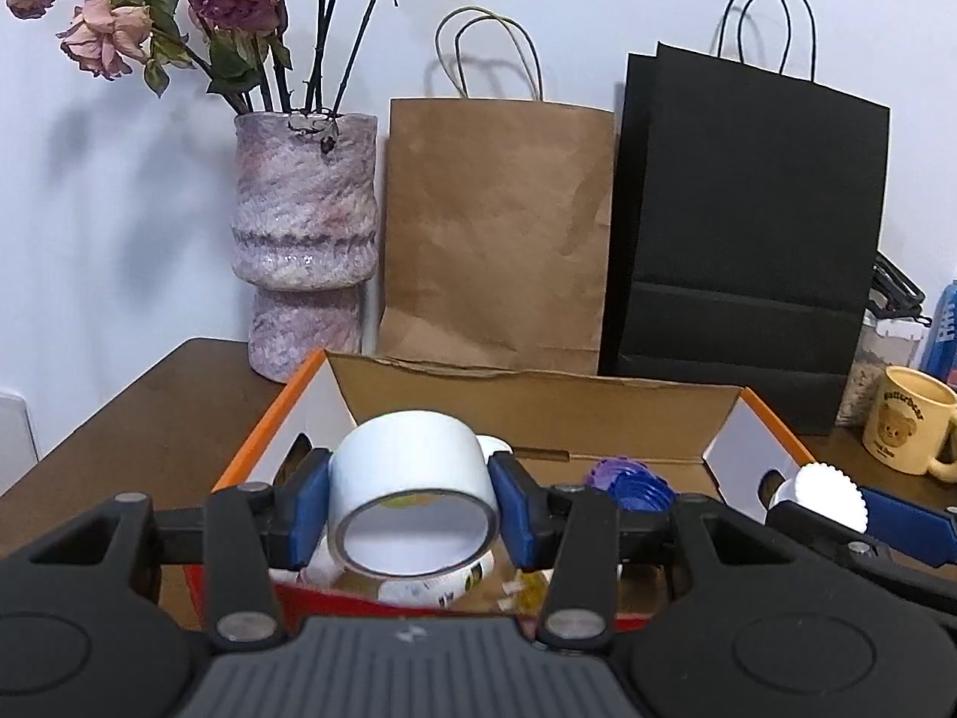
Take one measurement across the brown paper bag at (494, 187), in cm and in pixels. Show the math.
True size ≈ 20.3 cm
Endpoints: (387, 180), (610, 196)
Size in the image = √((610 - 387)² + (196 - 180)²) = 224 px
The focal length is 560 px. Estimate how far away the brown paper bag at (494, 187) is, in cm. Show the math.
Distance = focal length · true size / size in the image = 560 · 20.3 / 224 = 50.8 cm
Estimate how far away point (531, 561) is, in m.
0.100
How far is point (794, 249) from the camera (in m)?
0.405
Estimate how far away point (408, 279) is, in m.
0.521
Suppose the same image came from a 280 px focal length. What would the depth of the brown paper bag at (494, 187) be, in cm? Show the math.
Distance = focal length · true size / size in the image = 280 · 20.3 / 224 = 25.4 cm
